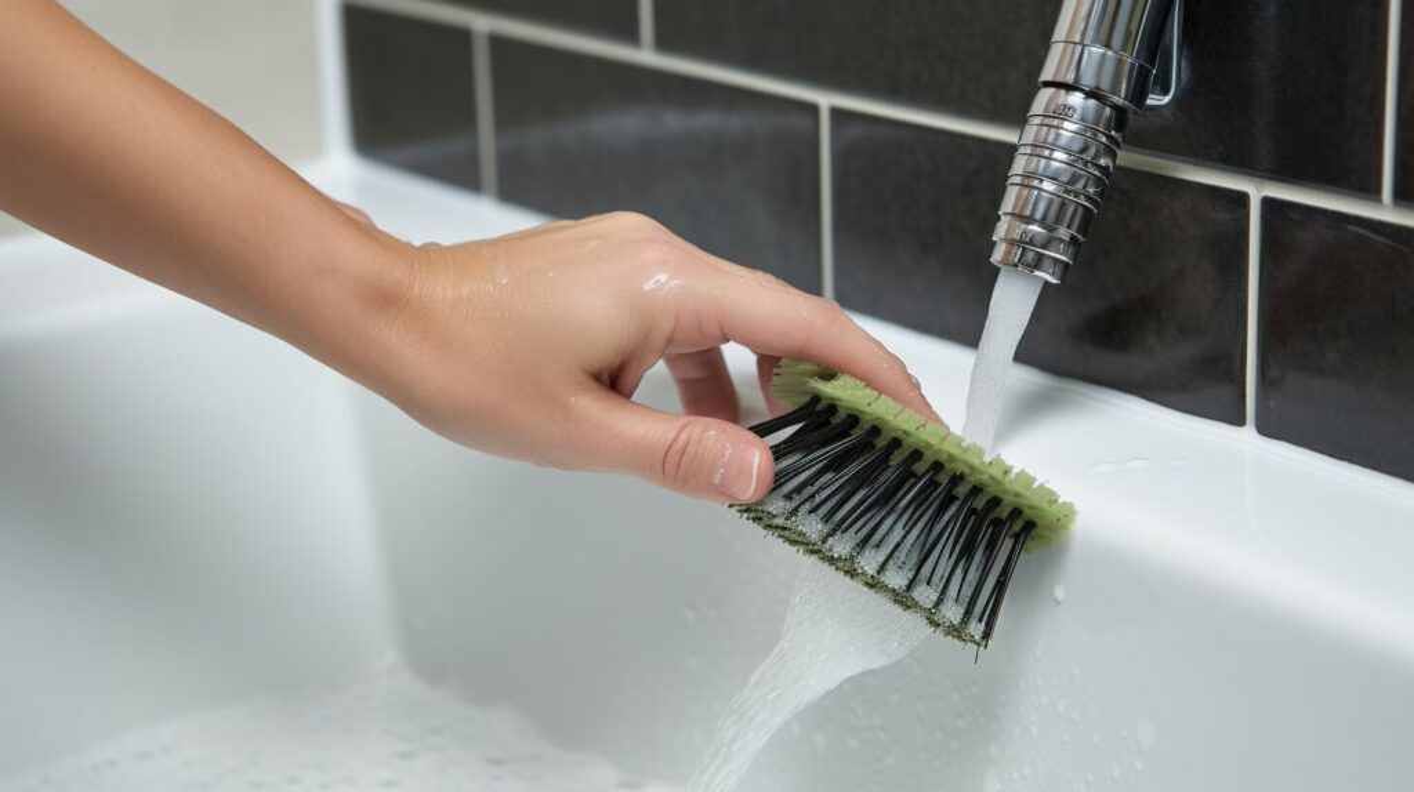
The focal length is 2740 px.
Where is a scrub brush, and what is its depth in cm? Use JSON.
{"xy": [901, 501], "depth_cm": 73.5}
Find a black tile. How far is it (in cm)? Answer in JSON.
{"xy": [1081, 322], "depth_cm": 82.1}
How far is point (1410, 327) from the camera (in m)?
0.74
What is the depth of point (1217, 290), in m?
0.78
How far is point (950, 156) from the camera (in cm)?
84.4
